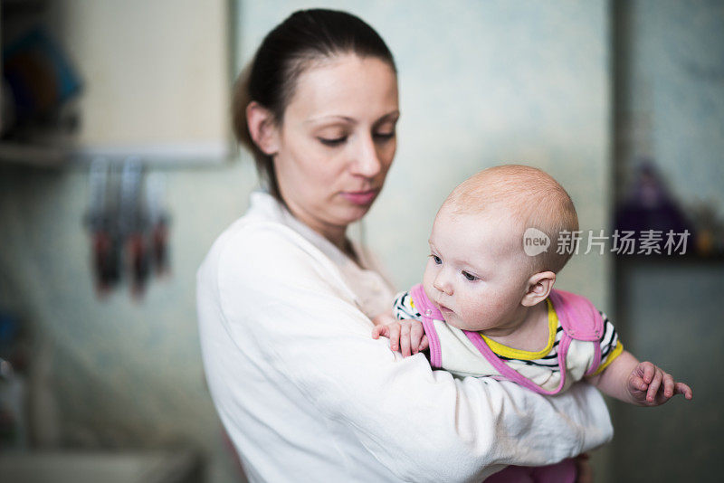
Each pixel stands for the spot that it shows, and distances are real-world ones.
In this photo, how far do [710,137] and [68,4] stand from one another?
58.7 inches

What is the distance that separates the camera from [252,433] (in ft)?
2.15

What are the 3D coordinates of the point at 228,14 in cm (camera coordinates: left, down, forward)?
(27, -46, 111)

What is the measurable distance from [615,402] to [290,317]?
584mm

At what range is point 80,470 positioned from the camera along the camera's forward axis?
1469mm

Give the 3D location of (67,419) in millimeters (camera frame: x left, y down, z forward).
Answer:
(862, 520, 1603)

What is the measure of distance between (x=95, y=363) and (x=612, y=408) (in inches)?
53.4

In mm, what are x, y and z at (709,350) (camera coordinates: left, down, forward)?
(-410, 129, 646)

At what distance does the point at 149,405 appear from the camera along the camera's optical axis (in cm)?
154

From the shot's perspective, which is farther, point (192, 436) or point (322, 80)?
point (192, 436)

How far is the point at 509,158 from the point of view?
1.95 ft

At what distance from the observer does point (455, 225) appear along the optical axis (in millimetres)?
441

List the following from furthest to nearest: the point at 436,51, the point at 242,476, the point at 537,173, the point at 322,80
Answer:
1. the point at 242,476
2. the point at 436,51
3. the point at 322,80
4. the point at 537,173

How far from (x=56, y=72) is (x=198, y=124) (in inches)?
15.8

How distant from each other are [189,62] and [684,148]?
1152 millimetres

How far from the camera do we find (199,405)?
152 centimetres

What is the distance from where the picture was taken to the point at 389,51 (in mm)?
598

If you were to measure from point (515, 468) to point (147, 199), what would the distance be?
4.04 ft

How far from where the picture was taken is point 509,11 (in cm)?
65

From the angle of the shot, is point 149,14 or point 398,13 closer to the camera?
point 398,13

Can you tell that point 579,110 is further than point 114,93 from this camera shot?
No

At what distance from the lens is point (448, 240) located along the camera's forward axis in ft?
1.46

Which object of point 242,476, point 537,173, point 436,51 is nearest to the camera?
point 537,173
